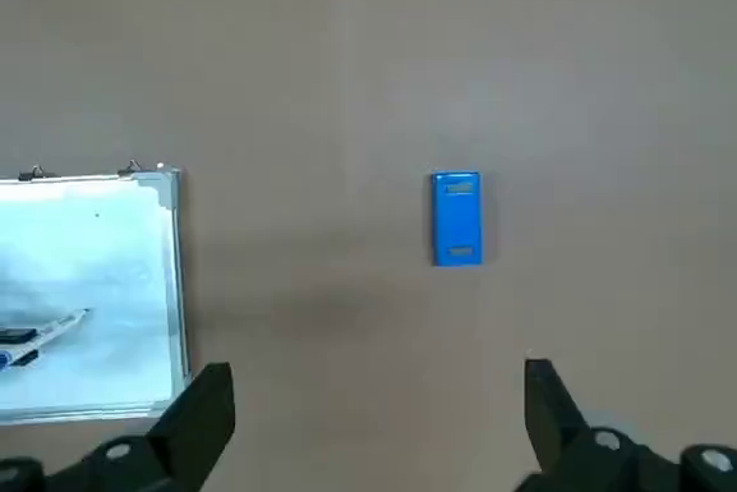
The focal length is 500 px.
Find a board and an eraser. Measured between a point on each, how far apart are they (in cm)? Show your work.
Board: pixel (102, 265), depth ≈ 59.0 cm
Eraser: pixel (456, 217), depth ≈ 56.8 cm
Offset in the image plane ≈ 42.7 cm
Depth offset = 59.0 - 56.8 = 2.2 cm
Distance = √(offset in the image plane² + depth offset²) = √(42.7² + 2.2²) = 42.8 cm
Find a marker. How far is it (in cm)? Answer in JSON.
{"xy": [41, 332], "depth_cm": 56.9}
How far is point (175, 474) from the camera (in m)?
0.106
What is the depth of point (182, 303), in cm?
59.5
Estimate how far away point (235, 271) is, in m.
0.601
